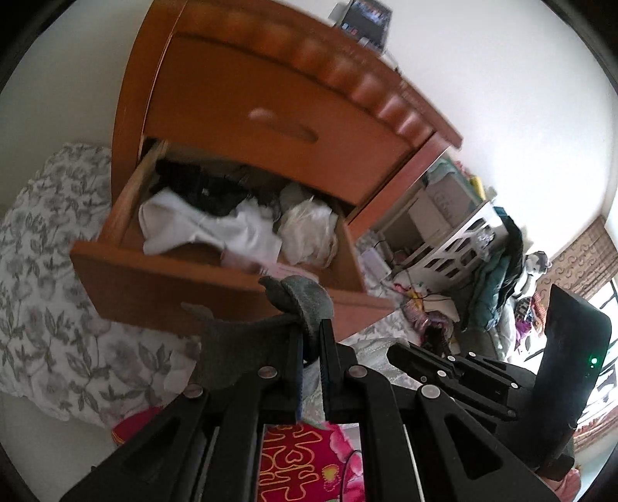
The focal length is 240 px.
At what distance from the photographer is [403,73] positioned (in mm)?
481

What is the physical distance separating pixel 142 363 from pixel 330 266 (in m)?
0.386

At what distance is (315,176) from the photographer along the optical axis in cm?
35.2

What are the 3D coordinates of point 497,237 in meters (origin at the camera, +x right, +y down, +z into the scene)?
(0.785, -0.116, 0.743)

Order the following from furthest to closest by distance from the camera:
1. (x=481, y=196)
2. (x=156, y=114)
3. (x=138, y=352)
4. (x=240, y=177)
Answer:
1. (x=481, y=196)
2. (x=240, y=177)
3. (x=138, y=352)
4. (x=156, y=114)

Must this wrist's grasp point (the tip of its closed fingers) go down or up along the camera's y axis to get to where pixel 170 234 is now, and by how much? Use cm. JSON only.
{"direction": "up", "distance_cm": 7.1}

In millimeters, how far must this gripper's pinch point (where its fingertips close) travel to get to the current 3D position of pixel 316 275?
273

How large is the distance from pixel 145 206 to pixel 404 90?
0.356 meters

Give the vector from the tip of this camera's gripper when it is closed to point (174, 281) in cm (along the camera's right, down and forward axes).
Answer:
(-11.4, -2.1, 4.9)

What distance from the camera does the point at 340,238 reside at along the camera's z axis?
423 mm

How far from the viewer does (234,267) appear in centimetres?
25.8

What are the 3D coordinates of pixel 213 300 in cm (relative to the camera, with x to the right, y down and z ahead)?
(-9.1, 3.3, 21.3)

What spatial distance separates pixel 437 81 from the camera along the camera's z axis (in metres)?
0.491

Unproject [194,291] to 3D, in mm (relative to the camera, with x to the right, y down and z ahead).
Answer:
(-102, 24, 197)

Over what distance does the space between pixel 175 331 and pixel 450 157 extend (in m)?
1.018

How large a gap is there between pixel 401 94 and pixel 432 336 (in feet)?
2.619

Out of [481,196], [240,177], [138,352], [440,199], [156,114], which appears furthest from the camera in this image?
[440,199]

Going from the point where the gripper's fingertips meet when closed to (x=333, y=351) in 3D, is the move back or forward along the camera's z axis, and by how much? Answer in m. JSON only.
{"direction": "back", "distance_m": 0.036}

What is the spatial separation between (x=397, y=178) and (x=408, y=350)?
30.2 centimetres

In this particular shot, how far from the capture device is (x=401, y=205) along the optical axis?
91.9cm

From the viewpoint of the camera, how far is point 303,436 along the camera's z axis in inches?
9.48

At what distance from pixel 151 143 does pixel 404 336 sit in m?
0.840

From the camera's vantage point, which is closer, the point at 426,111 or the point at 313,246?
the point at 426,111

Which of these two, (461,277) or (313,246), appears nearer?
(313,246)

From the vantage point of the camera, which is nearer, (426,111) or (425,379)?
(425,379)

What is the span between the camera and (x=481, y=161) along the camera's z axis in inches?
29.86

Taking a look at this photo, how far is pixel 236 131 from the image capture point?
26.7 centimetres
